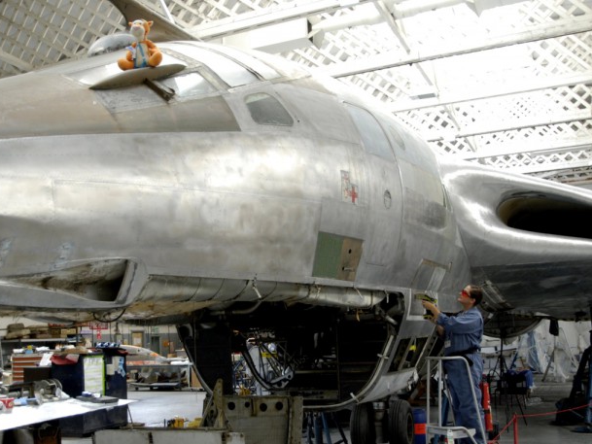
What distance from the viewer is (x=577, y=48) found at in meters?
20.3

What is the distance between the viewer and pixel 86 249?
3.53m

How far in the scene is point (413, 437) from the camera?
28.5ft

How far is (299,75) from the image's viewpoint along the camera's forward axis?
18.0 ft

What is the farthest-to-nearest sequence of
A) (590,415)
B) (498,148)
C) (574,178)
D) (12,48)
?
1. (574,178)
2. (498,148)
3. (12,48)
4. (590,415)

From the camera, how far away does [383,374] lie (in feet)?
20.5

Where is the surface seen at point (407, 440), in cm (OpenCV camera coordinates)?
(122, 239, 815)

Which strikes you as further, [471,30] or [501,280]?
[471,30]

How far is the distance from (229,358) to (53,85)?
138 inches

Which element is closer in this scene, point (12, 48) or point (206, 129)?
point (206, 129)

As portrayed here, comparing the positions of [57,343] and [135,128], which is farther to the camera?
[57,343]

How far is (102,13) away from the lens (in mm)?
17108

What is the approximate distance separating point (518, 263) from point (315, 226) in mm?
3641

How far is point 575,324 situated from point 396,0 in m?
21.2

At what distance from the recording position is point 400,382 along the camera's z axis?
6.70 m

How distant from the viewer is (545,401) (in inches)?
692

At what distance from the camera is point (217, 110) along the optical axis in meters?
4.43

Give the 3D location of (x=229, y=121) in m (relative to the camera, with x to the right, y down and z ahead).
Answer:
(-0.40, -0.60, 4.44)

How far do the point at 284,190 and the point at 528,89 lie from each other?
16.0 m

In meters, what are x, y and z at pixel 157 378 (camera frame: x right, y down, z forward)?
(-4.30, 4.87, 22.90)

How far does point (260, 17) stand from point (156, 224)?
11108 mm

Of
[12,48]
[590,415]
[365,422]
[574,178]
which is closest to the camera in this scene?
[365,422]

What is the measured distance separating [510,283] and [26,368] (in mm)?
8812
